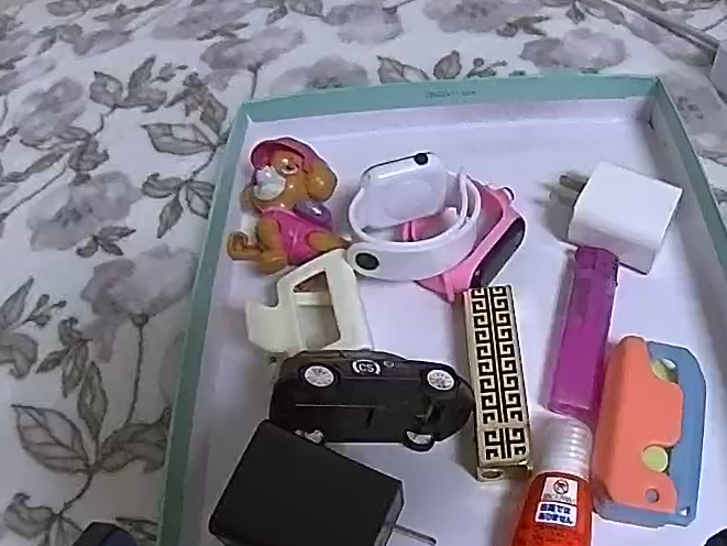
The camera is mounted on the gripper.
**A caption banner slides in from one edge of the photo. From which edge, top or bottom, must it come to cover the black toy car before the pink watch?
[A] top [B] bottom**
[B] bottom

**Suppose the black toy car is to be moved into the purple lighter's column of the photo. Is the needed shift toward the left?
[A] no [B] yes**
[A] no

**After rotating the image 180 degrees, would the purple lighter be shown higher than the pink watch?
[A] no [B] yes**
[B] yes

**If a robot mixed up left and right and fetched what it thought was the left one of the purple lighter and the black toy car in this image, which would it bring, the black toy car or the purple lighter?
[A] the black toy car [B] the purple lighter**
[B] the purple lighter

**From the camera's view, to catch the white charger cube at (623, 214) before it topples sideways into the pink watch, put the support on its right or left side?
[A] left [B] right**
[A] left

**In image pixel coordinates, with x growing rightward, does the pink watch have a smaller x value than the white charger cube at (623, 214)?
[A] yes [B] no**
[A] yes

